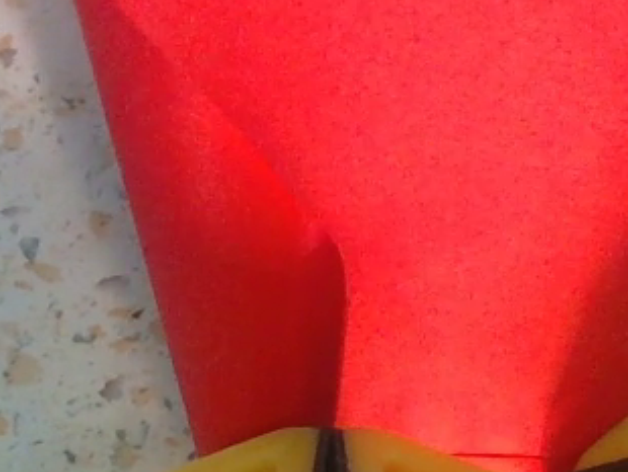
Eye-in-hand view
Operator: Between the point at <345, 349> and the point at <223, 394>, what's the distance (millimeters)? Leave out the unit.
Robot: 17
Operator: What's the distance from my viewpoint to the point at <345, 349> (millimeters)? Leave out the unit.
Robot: 102
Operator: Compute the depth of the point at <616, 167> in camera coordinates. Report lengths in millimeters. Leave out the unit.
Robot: 107
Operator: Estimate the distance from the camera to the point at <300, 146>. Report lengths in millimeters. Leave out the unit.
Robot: 96
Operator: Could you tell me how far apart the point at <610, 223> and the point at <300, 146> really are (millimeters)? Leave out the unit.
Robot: 45
